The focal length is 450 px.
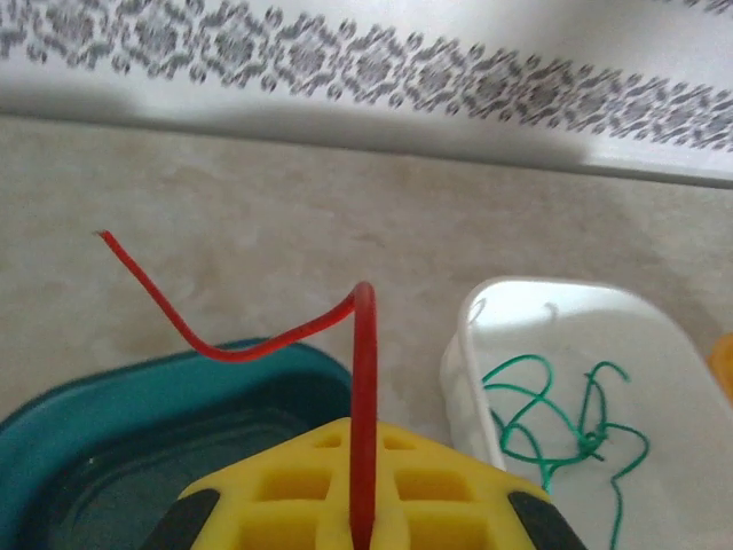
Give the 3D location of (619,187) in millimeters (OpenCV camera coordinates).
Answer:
(295, -104, 507)

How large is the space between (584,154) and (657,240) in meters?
0.13

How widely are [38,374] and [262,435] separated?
12.9cm

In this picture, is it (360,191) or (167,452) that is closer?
(167,452)

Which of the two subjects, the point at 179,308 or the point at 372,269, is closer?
the point at 179,308

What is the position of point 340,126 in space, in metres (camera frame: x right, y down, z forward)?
(-0.018, -0.149, 0.440)

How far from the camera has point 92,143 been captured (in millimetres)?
361

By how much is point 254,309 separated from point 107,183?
157mm

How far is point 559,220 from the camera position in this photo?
44.3 centimetres

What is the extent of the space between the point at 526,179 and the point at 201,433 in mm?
396

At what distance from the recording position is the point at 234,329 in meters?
0.29

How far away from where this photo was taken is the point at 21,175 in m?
0.33

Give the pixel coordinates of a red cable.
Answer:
(363,390)

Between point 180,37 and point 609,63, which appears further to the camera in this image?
point 609,63

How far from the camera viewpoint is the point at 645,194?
0.51 m

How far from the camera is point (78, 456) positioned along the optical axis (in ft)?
0.69

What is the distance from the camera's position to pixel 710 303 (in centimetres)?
42.0

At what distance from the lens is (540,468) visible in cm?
27.8
